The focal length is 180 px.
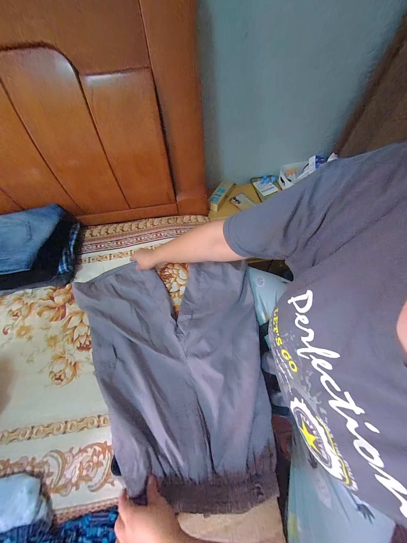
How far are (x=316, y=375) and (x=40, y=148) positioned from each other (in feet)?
2.729

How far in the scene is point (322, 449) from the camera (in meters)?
0.219

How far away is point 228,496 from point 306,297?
15.93 inches

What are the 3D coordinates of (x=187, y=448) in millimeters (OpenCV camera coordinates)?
(-32, 356, 369)

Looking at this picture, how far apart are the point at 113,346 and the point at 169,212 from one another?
52.1 centimetres

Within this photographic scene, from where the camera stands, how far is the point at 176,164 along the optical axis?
65.7 cm

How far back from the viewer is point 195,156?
0.658 metres

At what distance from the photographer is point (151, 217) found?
75.4cm

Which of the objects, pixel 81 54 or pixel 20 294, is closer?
pixel 81 54

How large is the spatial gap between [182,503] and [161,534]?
0.288ft

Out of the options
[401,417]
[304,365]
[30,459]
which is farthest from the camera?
[30,459]

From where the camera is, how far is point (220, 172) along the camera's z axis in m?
0.835

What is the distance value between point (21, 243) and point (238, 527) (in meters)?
0.854

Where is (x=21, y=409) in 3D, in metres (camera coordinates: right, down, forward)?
(-0.446, 0.338, 0.448)

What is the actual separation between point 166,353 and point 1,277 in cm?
53.5

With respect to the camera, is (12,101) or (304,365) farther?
(12,101)

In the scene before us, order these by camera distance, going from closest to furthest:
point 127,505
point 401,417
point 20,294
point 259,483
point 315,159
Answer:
point 401,417 < point 127,505 < point 259,483 < point 20,294 < point 315,159

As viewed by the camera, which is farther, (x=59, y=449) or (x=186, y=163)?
(x=186, y=163)

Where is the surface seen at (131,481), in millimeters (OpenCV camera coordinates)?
(-132, 386, 336)

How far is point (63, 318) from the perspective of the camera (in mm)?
556

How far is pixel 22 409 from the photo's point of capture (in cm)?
44.9

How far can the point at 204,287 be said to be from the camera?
56.8cm

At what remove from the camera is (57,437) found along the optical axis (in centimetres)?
42.0
